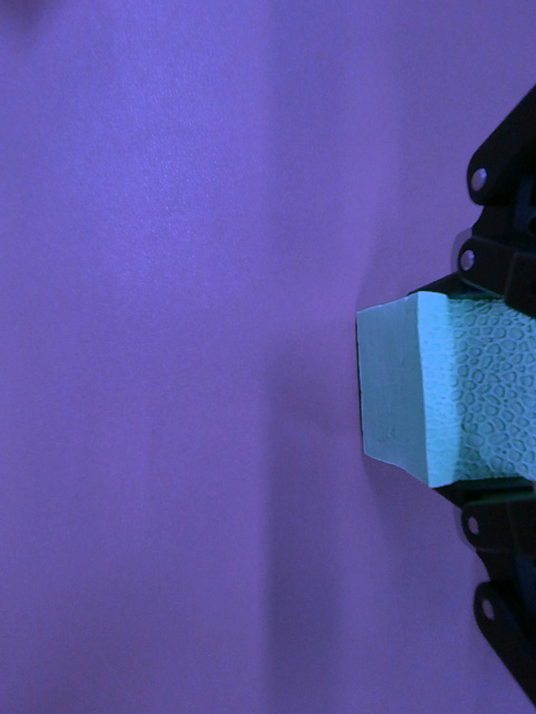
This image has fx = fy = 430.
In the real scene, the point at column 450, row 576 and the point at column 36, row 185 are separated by 9.6 inches, point to point.
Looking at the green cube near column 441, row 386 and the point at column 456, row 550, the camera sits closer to the green cube near column 441, row 386.
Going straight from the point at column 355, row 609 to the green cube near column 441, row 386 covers 4.7 inches.
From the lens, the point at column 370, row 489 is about 7.4 inches away.
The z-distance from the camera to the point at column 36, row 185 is 6.9 inches.
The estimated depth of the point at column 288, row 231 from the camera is 7.3 inches.
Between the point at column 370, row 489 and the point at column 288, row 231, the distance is 4.6 inches.
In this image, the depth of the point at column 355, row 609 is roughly 7.4 inches.
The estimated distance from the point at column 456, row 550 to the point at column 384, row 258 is 5.3 inches.
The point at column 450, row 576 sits 7.5 inches from the camera.
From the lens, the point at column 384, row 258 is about 7.5 inches away.
